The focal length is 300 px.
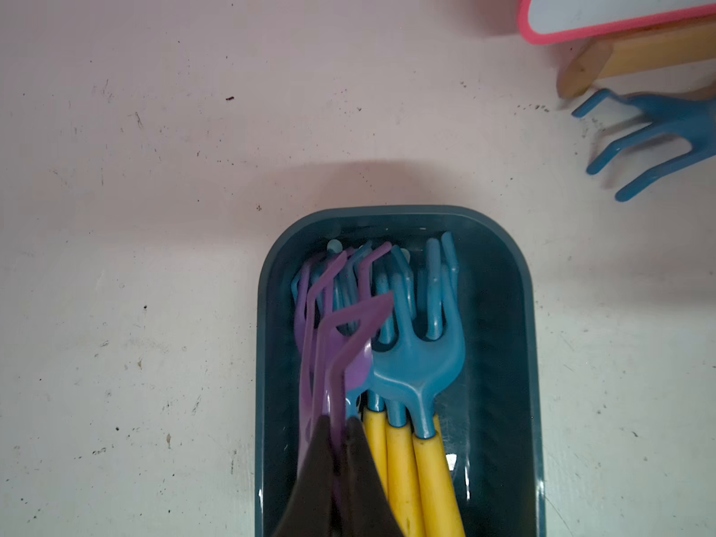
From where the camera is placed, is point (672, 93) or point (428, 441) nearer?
point (428, 441)

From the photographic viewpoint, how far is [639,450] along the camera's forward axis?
246mm

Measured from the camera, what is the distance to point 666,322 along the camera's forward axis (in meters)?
0.251

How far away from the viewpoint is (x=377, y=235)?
21.5cm

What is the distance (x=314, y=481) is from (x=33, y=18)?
43.7 cm

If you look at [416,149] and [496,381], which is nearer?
[496,381]

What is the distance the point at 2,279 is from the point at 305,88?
1.012ft

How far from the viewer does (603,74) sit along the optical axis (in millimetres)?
213

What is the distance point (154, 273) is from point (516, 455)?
11.55 inches

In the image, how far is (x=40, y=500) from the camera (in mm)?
230

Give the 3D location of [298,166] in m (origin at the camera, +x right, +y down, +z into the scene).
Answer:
(-0.052, -0.081, 0.250)

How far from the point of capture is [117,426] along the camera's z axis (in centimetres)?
23.5

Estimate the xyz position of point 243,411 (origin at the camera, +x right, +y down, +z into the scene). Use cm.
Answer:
(-9.4, 10.8, 23.9)

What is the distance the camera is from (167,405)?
0.237m

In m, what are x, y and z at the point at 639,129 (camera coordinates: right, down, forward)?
(0.225, -0.106, 0.259)

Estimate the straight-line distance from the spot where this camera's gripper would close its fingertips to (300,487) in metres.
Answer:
0.031

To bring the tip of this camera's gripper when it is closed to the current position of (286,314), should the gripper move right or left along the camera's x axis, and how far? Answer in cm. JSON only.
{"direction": "left", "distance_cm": 4.5}

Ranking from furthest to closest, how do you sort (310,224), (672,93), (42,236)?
(672,93)
(42,236)
(310,224)

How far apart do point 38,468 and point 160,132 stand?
0.934 feet

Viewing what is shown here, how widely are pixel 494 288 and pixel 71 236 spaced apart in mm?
346

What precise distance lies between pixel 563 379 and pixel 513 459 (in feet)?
0.274

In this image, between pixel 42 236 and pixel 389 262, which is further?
pixel 42 236

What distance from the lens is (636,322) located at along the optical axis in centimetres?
25.0

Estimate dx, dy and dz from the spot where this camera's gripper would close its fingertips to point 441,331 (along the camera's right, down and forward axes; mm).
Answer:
(61, -11, 104)

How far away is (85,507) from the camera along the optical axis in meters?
0.231

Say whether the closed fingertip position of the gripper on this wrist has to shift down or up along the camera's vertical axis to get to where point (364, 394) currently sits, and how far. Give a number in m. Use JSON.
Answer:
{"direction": "down", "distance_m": 0.036}

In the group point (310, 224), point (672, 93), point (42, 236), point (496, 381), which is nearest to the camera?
point (310, 224)
